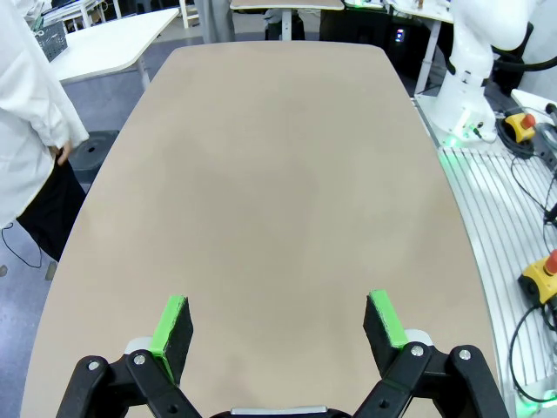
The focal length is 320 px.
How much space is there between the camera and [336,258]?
0.389 m

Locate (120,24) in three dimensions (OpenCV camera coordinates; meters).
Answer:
(-0.689, -0.830, 1.088)

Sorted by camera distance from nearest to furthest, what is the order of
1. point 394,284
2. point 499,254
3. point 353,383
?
point 353,383 < point 394,284 < point 499,254

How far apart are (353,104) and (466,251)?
358 mm

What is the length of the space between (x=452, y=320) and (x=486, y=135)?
604 mm

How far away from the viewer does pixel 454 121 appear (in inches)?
27.95

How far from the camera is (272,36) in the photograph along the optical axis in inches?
74.36

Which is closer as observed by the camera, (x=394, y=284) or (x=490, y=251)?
(x=394, y=284)

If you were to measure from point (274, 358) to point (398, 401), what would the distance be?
269 millimetres

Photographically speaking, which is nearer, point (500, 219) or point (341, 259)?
point (341, 259)

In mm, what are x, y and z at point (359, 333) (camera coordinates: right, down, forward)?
(91, 133, 330)

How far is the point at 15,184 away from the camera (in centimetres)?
56.4

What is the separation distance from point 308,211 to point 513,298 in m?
0.448

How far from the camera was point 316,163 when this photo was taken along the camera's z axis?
1.613ft

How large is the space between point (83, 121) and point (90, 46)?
4.912ft

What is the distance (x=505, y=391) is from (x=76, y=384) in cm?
59.7

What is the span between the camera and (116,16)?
2906 millimetres

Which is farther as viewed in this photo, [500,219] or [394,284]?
[500,219]

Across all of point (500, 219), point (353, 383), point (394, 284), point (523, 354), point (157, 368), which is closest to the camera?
point (157, 368)

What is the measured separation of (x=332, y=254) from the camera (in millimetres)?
393

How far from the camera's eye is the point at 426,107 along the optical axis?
2.622 ft

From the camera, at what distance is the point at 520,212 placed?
0.601 m

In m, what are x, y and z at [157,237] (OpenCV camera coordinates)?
(-0.166, 0.032, 0.413)
